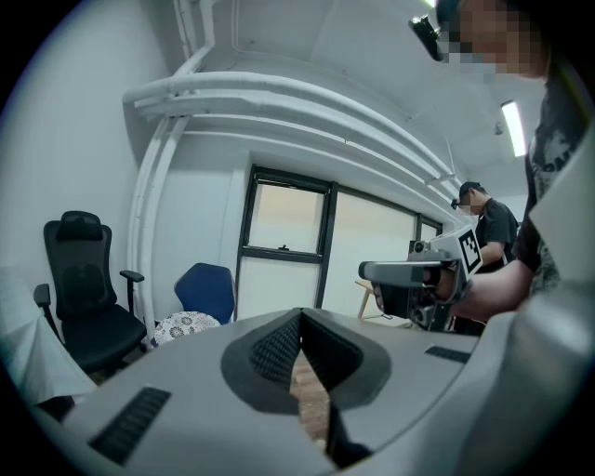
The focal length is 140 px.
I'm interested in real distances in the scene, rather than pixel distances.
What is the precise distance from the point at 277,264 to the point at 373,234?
130.8 centimetres

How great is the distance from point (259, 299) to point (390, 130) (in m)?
2.059

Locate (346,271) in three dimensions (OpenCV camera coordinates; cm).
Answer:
(61.3, 40.6, 166.3)

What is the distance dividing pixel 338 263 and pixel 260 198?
1176mm

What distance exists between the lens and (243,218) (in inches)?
53.44

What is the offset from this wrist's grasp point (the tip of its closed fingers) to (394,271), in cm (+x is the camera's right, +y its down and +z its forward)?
(10.7, -1.4, 3.4)

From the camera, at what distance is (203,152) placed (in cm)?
101.6

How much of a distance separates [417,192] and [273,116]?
2017mm

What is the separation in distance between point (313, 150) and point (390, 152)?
75.8 cm

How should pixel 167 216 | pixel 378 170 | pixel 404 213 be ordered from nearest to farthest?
1. pixel 167 216
2. pixel 378 170
3. pixel 404 213

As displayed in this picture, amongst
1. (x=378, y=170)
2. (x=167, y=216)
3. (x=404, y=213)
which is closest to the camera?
(x=167, y=216)

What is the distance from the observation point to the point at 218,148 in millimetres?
1044

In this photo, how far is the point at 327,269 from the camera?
1.516 meters

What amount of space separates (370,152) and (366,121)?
1.385ft

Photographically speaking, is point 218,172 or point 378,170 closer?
point 218,172

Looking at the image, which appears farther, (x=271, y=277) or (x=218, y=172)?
(x=271, y=277)

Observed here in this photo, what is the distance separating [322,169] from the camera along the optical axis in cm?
131.2

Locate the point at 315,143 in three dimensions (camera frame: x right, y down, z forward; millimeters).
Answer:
(184, -935, 1222)

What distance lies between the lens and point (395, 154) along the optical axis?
3.567 feet

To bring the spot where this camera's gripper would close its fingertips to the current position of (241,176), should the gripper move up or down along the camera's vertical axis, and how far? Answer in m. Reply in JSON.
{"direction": "up", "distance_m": 0.579}

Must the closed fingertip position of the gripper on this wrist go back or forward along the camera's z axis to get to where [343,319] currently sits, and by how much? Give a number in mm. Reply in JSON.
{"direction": "back", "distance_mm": 19}

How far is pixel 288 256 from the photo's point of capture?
4.844ft

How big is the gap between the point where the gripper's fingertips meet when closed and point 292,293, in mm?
1535

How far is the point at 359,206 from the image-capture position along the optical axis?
5.581 feet

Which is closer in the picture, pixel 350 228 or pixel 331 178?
pixel 331 178

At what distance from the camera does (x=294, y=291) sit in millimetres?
1536

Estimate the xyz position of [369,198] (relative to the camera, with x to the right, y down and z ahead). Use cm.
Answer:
(96.0, -52.9, 169.8)
